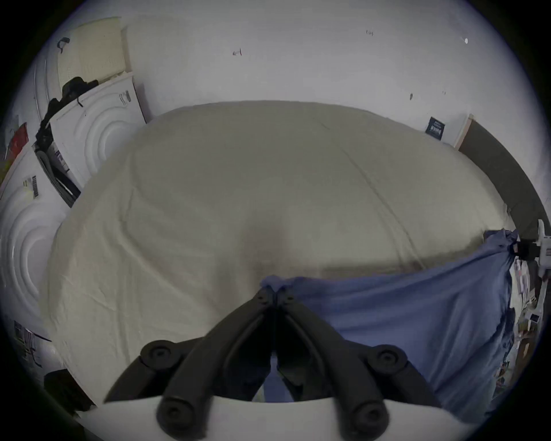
Q: Okay, the surface at (200,198) versus the surface at (375,287): which one's closer to the camera?
1) the surface at (375,287)
2) the surface at (200,198)
A: 1
Q: In terms of distance from the camera, by what margin does the surface at (300,224) exceed the surface at (178,330)?
1) 144 mm
2) 80 mm
A: 2
Q: Is the distance from the camera to the surface at (214,121) smaller than the distance from the camera to the surface at (393,257)?
1) No
2) Yes
A: 1
Q: If I drew a straight line from the surface at (375,287) to the surface at (200,198), how long would it be?
1) 557 mm
2) 132 mm
3) 271 mm
A: 3
Q: depth of the surface at (274,208)
1) 225 mm
2) 112 mm
A: 1
Q: What's the length of the vector from the surface at (393,257) to the surface at (178,330)?
1) 276 mm
2) 595 mm
3) 406 mm
4) 188 mm
A: 1
